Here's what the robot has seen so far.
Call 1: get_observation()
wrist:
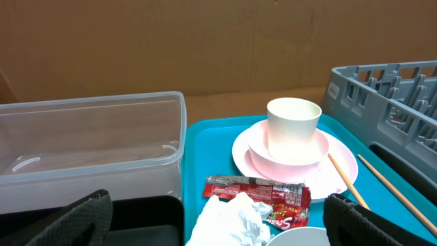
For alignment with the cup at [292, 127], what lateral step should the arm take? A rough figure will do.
10 cm right.
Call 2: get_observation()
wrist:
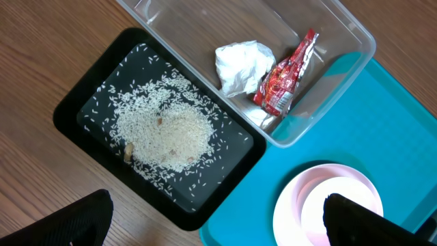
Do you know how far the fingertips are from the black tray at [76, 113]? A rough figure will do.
Around 34 cm.
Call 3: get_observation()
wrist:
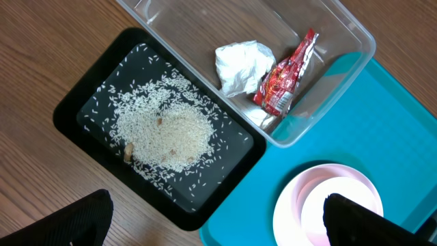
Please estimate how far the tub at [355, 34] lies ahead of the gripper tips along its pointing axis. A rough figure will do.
Around 23 cm.
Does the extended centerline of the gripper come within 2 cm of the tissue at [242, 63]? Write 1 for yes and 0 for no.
0
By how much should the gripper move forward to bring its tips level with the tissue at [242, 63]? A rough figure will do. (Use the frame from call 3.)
Around 25 cm.
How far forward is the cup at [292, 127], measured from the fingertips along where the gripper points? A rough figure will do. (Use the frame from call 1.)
Around 20 cm.
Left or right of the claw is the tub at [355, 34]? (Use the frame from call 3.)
Right.
